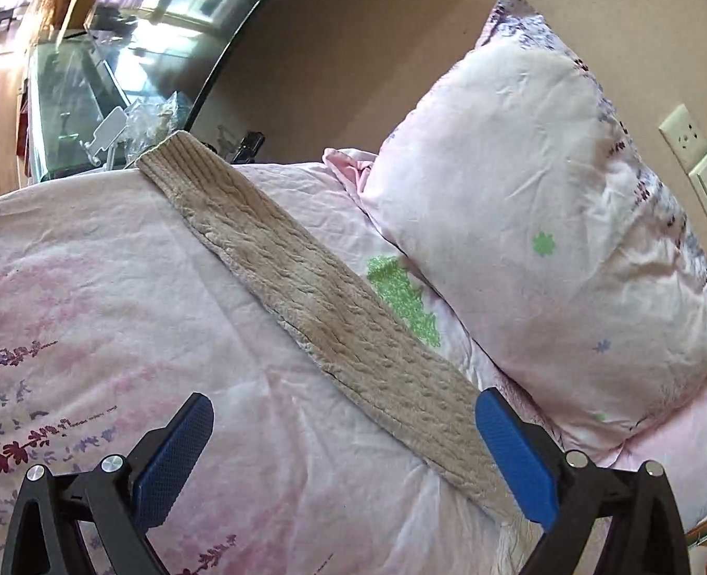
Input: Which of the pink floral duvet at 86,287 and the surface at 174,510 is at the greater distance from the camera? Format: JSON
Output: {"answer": "pink floral duvet at 86,287"}
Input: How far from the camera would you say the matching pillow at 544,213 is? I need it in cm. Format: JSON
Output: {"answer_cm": 26.2}
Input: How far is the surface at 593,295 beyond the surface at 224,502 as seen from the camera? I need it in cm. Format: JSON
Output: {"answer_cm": 15.4}
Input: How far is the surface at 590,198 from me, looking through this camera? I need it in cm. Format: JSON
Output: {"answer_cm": 24.2}
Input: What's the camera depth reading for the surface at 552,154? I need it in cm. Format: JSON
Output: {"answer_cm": 25.1}
